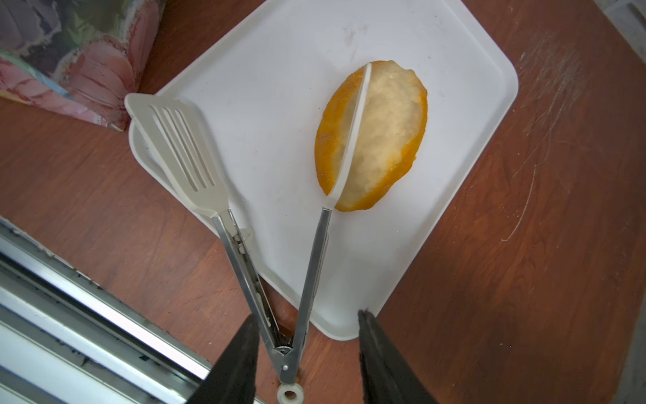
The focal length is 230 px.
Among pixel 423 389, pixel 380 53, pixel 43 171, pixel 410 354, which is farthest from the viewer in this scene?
pixel 380 53

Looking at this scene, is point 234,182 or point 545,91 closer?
point 234,182

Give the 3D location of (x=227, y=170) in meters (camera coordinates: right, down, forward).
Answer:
(-0.076, -0.023, 0.203)

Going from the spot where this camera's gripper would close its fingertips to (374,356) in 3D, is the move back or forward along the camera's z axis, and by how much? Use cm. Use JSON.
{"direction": "back", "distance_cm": 2.0}

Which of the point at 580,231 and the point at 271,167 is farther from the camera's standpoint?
the point at 580,231

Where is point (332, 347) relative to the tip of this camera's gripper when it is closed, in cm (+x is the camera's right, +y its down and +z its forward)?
(1.9, 8.1, 11.9)

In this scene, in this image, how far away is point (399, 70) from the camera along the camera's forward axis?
0.19 m

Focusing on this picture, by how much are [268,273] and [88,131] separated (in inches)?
7.18

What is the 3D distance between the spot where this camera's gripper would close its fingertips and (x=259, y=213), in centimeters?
12.7

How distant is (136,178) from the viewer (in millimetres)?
188

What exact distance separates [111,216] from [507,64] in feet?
1.52

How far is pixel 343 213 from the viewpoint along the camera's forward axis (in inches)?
8.93

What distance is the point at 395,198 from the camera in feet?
0.80

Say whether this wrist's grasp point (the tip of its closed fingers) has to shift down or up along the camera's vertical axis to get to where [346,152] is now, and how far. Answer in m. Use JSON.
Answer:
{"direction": "up", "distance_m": 0.081}

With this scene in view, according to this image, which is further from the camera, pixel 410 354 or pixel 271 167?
pixel 410 354

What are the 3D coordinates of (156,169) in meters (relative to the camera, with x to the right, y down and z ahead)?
(-0.129, -0.022, 0.188)

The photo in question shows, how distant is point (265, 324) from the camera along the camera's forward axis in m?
0.19

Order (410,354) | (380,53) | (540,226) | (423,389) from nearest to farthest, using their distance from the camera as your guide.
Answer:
(423,389) → (410,354) → (380,53) → (540,226)

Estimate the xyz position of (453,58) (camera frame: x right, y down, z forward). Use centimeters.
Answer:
(17.7, -16.2, 28.2)

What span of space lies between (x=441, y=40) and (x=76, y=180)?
397 mm

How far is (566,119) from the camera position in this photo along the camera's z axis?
0.33 metres

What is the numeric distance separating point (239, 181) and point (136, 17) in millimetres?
130

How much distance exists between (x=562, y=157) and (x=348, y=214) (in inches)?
13.26

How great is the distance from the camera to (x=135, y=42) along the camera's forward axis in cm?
16.8

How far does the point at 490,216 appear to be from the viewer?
10.91 inches

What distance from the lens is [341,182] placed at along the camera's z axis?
161 millimetres

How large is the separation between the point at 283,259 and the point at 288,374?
0.289ft
